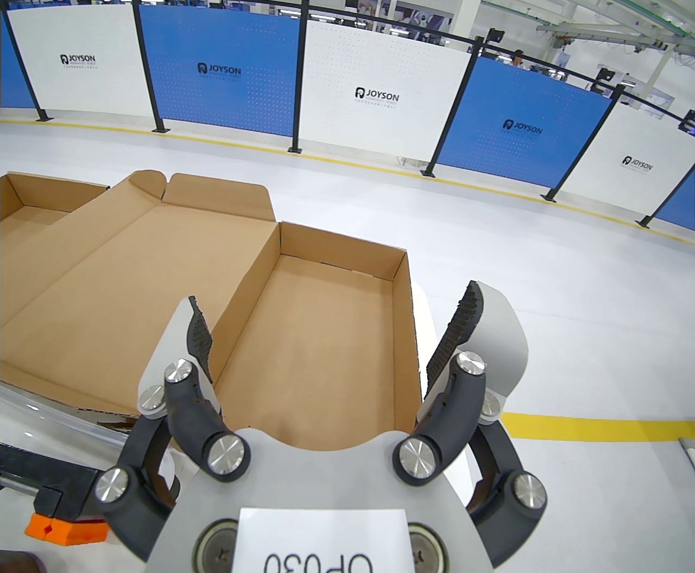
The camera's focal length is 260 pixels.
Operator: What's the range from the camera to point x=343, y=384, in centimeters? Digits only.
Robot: 30.4
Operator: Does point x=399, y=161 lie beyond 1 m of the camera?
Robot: Yes
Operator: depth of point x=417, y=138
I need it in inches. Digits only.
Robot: 80.4
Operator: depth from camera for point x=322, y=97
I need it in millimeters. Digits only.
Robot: 1936
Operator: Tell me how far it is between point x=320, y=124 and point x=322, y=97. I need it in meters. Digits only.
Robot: 0.193
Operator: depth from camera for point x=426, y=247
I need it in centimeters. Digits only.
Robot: 153.8
